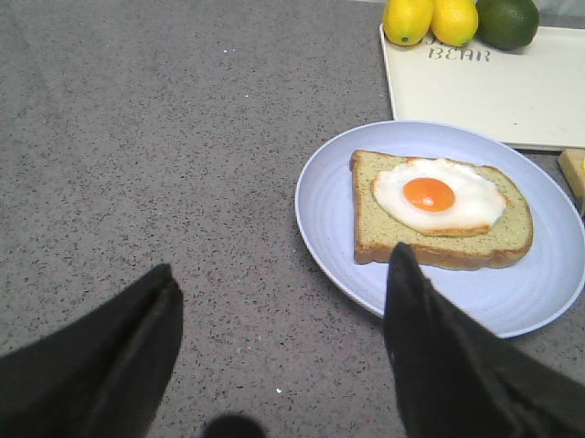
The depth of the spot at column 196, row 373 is 29 cm.
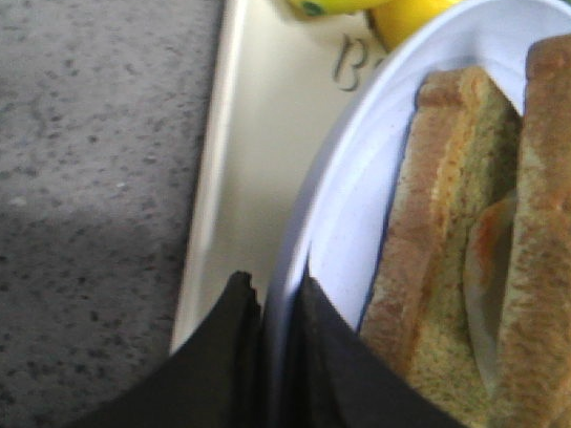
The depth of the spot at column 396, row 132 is 17 cm.
